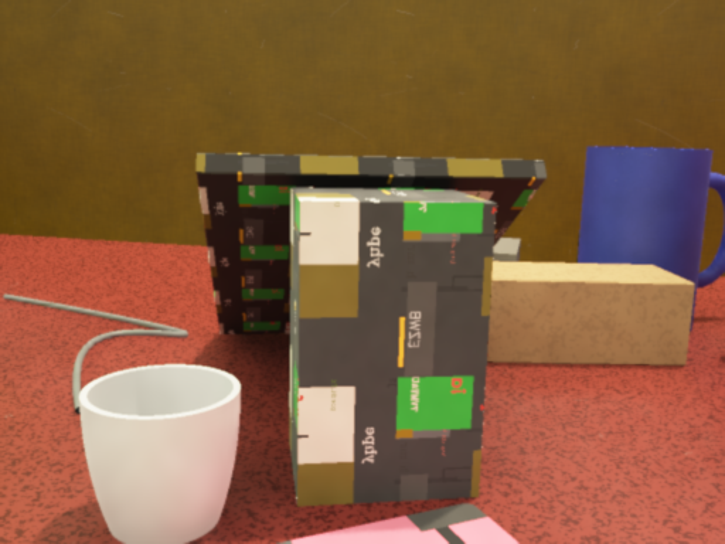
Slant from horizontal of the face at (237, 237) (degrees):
33 deg
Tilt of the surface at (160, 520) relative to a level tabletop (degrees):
76 deg
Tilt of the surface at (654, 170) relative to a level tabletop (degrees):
90 deg
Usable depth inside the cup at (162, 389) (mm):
37 mm
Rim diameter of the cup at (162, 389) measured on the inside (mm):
43 mm
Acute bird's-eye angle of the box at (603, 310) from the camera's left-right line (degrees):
1 deg
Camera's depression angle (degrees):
11 deg
